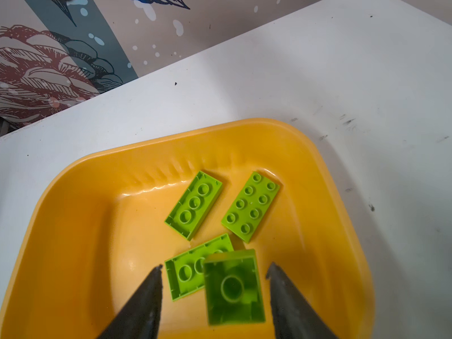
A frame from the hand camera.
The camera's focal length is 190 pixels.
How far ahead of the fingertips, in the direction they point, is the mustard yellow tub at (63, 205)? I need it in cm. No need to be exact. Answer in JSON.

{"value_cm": 9}

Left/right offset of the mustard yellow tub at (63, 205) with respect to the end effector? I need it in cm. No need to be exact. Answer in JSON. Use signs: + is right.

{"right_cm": -14}

